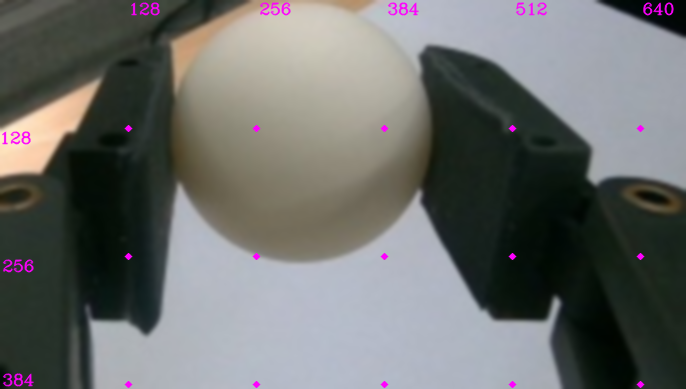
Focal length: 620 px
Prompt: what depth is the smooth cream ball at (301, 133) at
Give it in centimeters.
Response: 10.0 centimeters

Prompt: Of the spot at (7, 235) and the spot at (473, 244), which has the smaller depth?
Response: The spot at (7, 235)

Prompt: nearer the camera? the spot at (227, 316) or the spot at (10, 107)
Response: The spot at (227, 316)

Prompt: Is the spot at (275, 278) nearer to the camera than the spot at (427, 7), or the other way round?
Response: The spot at (275, 278)

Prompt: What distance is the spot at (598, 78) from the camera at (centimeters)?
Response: 50.8 centimeters

